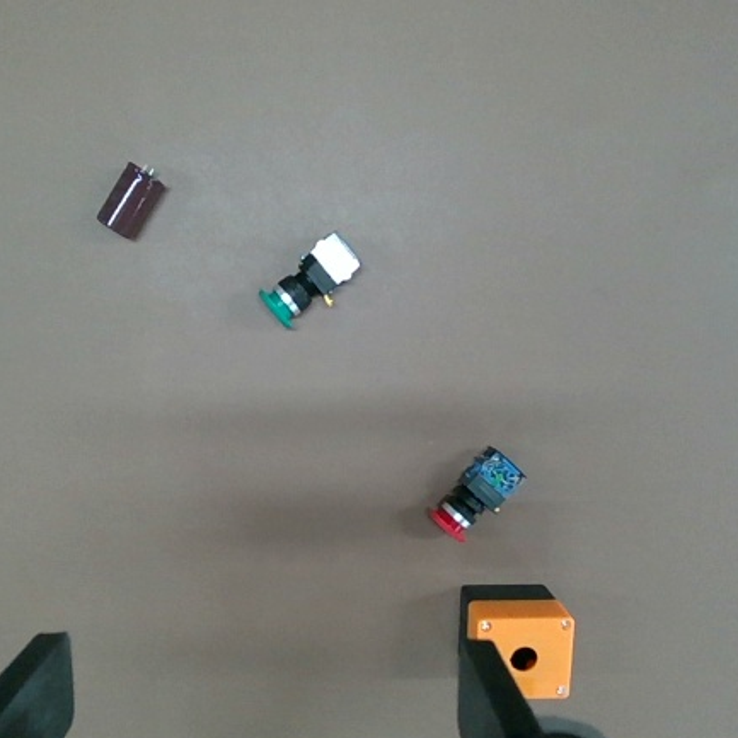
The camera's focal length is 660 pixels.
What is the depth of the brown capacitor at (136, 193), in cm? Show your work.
Real size ~ 5.4 cm
Endpoints: (114, 231), (151, 169)
Size in the image = sqrt((151 - 114)**2 + (231 - 169)**2) = 72 px
Depth = focal length * real size / size in the image = 660 * 5.4 / 72 = 49.5 cm
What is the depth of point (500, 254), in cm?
53.0
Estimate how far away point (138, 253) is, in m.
0.528
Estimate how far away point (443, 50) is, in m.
0.503
